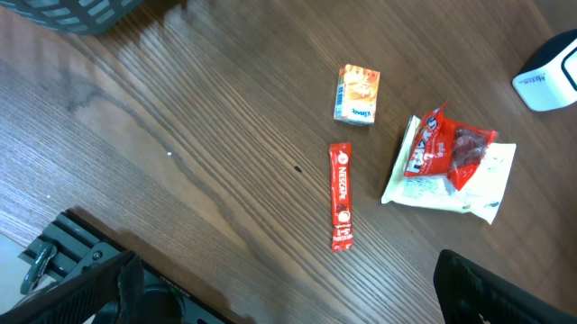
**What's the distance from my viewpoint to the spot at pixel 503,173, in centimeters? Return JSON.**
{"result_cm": 45.6}

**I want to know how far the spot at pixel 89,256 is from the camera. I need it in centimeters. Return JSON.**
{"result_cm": 31.2}

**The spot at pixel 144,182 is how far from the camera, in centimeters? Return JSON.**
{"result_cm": 35.1}

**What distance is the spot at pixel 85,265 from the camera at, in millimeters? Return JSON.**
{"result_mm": 311}

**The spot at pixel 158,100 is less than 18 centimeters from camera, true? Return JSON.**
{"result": false}

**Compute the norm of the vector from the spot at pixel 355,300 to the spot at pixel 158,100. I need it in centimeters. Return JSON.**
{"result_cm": 39.6}

